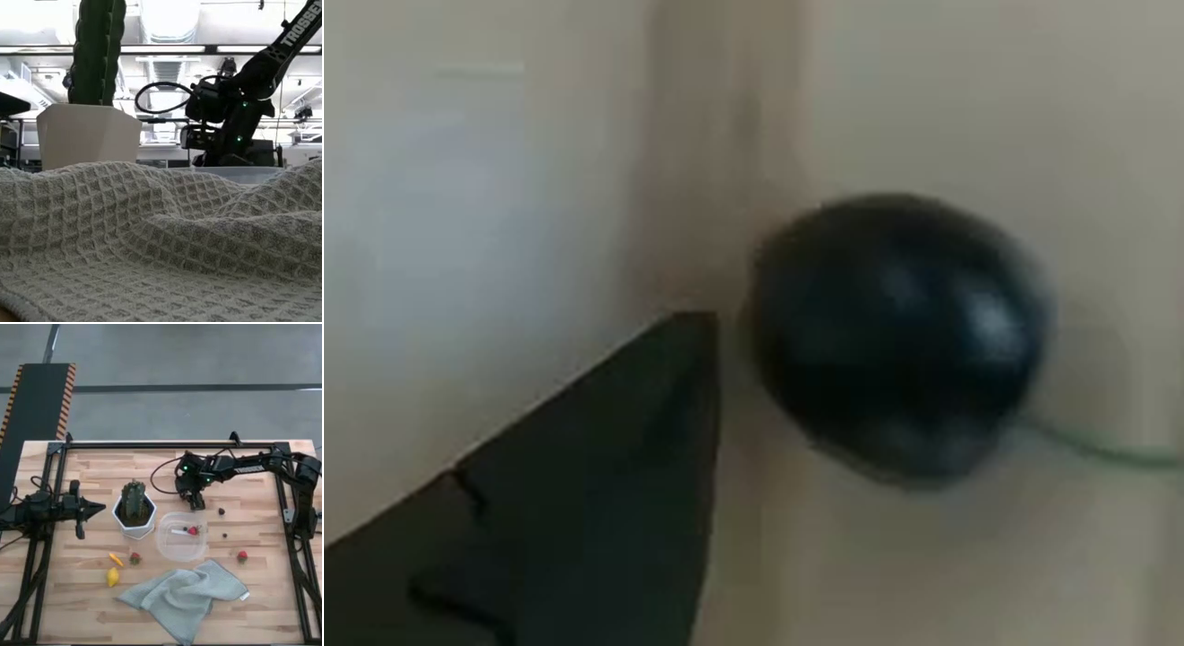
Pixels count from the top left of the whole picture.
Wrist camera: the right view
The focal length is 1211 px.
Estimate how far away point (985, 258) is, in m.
0.11
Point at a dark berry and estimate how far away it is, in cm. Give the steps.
Pixel: (896, 332)
Edges: (847, 464), (1044, 301)
Size in the image = √((1044 − 847)² + (464 − 301)²) = 256 px
Real size ≈ 2.3 cm
Distance from the camera = focal length × real size / size in the image = 1211 × 2.3 / 256 = 10.9 cm
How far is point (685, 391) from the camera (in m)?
0.09
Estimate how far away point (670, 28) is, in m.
0.12
